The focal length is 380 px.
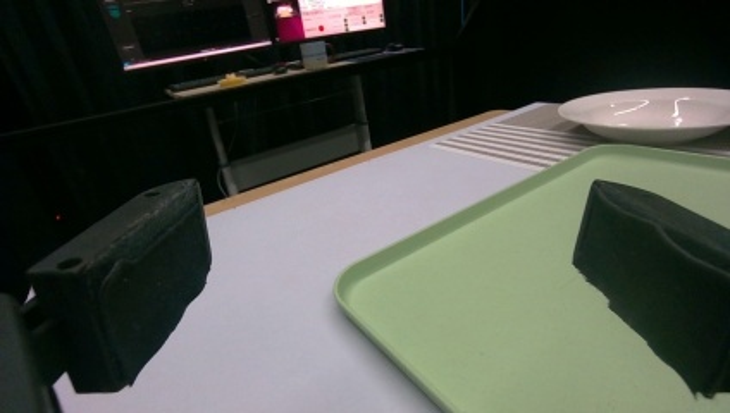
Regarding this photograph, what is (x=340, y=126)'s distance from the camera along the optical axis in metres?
1.96

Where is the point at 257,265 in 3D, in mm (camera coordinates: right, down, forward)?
(-95, 52, 328)

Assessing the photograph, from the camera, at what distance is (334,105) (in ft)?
6.44

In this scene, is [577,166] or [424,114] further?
[424,114]

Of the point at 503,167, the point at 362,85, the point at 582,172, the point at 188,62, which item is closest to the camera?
the point at 582,172

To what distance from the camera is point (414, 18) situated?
205.5 centimetres

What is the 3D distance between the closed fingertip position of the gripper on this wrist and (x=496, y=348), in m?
0.14

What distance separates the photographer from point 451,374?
0.20 m

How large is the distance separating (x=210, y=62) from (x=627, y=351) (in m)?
1.74

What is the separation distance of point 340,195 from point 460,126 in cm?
35.0

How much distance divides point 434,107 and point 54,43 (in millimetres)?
1793

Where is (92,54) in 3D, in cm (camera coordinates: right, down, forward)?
(-111.6, -62.4, 151.3)

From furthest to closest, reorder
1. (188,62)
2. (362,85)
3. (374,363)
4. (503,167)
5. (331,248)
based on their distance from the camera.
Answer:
1. (362,85)
2. (188,62)
3. (503,167)
4. (331,248)
5. (374,363)

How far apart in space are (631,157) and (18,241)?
1.76 meters

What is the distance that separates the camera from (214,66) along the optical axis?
63.35 inches

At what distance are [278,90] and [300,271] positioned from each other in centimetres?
110.2

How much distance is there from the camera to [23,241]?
1319mm

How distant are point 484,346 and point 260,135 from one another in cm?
180.9

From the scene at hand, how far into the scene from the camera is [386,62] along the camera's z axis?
56.81 inches

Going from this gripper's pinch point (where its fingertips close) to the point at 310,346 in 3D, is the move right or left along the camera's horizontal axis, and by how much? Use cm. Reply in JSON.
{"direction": "left", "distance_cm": 4.4}

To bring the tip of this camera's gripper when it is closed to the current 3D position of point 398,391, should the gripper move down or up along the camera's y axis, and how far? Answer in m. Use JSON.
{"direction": "down", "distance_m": 0.095}

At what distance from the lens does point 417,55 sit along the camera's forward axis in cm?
149.1

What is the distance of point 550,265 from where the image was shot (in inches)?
10.48

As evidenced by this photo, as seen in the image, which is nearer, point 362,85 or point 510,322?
point 510,322

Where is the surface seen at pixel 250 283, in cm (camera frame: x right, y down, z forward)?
(-9.4, 6.2, 30.6)

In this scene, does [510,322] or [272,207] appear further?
[272,207]

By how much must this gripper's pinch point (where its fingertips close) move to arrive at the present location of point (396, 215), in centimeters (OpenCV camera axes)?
(2.2, 0.7, 27.0)
